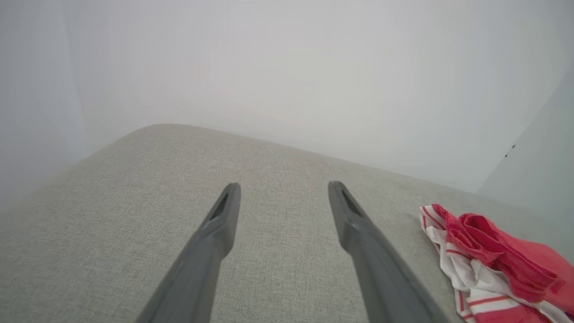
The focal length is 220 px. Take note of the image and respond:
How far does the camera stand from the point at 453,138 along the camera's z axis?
68.5 centimetres

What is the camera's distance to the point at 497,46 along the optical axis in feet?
1.83

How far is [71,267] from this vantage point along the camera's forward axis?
186 mm

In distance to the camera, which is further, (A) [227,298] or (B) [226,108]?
(B) [226,108]

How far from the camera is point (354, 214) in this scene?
0.251 feet

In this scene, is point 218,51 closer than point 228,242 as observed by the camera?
No

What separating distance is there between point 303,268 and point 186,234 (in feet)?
0.43

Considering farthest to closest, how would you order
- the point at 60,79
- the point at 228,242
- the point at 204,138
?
the point at 60,79 → the point at 204,138 → the point at 228,242

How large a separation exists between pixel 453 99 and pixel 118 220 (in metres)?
0.81

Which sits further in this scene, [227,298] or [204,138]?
[204,138]

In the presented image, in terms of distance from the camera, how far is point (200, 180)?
325 millimetres

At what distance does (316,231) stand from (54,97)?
2.549 ft

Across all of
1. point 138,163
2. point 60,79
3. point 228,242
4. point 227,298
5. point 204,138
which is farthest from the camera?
point 60,79

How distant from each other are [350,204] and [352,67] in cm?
57.6

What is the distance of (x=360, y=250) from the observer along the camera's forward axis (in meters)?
0.07

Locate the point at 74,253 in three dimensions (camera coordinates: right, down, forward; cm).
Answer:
(-20.0, 9.6, 19.7)

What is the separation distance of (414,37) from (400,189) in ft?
1.33

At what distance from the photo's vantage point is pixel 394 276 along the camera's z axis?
5.7 centimetres

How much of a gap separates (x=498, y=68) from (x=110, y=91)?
1.09m

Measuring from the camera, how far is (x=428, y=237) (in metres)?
0.30

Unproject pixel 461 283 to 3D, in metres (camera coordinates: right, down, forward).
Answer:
(0.207, 0.155, 0.248)

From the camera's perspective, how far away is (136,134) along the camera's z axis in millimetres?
426

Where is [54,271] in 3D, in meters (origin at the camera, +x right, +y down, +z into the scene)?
(-0.203, 0.105, 0.180)
